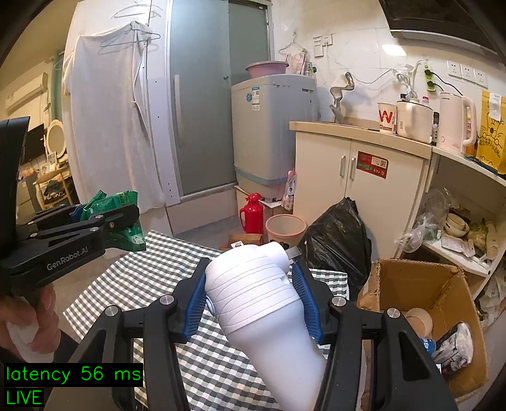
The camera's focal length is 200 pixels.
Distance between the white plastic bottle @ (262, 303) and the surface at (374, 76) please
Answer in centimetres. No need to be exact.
About 130 centimetres.
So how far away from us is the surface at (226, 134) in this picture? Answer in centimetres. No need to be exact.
About 138 centimetres.
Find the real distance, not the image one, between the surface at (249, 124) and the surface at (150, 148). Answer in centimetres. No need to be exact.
About 66 centimetres.
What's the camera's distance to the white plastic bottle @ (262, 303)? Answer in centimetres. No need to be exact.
About 7 centimetres.
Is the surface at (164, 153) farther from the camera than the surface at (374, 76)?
Yes.
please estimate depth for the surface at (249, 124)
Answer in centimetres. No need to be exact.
About 113 centimetres.
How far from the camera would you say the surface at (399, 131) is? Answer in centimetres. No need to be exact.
About 56 centimetres.
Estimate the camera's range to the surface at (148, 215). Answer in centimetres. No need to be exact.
About 126 centimetres.
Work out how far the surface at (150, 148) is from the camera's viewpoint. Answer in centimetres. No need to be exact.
About 110 centimetres.
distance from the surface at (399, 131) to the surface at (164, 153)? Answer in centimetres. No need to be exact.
About 134 centimetres.
